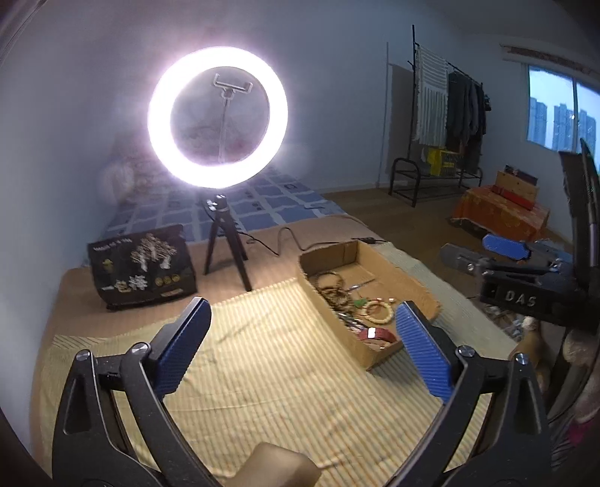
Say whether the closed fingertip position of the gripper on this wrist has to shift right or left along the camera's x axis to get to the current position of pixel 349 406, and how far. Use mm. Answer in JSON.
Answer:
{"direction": "right", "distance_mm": 68}

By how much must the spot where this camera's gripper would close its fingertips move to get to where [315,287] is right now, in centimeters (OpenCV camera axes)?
(3.1, 6.8, 33.3)

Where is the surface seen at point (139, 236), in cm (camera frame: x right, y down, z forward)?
(-32.1, -0.1, 38.1)

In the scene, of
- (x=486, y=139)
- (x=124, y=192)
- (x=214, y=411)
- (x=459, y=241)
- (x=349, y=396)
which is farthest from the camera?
(x=486, y=139)

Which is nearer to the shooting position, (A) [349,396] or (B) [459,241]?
(A) [349,396]

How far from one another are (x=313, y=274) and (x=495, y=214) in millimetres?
1496

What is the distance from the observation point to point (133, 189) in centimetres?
93.0

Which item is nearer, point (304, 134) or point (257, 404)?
point (257, 404)

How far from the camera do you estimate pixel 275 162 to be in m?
1.736

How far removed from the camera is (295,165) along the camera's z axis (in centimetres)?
182.3

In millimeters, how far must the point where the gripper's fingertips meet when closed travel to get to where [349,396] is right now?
245

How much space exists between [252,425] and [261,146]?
46.2 cm

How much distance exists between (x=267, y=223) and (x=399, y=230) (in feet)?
3.334

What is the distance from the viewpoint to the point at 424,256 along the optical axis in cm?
116.8

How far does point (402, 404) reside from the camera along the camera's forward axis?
244mm

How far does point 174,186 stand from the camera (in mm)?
1041

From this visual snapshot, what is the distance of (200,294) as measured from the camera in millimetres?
449

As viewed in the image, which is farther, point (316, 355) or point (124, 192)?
point (124, 192)

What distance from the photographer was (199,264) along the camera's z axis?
0.547m

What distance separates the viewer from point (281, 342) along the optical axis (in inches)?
13.96

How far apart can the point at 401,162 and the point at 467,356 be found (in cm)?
234.7

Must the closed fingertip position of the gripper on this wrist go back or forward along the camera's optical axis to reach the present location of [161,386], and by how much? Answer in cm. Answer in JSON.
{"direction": "back", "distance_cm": 7.7}

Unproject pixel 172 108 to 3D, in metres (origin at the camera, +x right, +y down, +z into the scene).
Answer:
(-0.202, -0.203, 0.283)

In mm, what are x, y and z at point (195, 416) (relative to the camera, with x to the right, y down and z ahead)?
(-145, 247, 222)

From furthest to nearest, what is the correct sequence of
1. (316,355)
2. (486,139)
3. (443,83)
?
(486,139) > (443,83) > (316,355)

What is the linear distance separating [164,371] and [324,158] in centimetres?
198.7

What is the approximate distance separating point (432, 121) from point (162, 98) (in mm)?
2144
